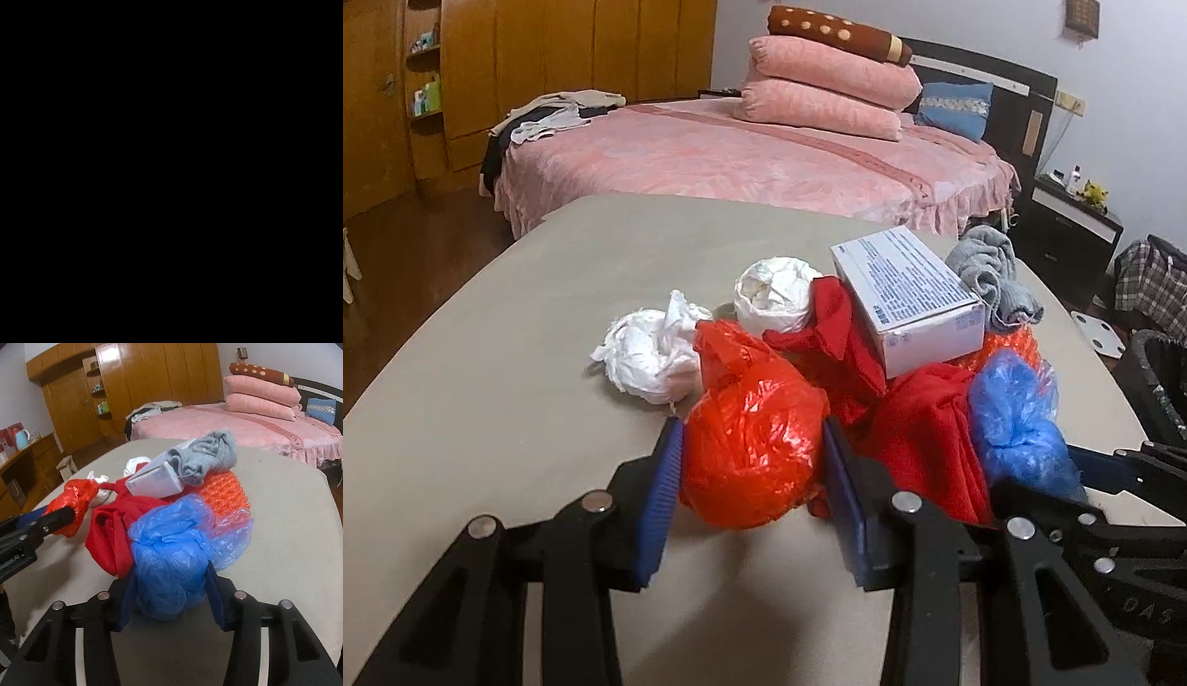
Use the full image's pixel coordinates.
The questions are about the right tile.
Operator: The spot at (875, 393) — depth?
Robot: 0.164 m.
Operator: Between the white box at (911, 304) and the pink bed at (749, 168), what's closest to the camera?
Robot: The white box.
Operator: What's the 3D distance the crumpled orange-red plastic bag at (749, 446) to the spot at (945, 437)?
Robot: 0.076 m.
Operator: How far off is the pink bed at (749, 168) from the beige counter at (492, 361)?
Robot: 0.657 m.
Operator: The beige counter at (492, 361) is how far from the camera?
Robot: 0.206 m.
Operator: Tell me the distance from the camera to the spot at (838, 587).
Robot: 0.134 m.
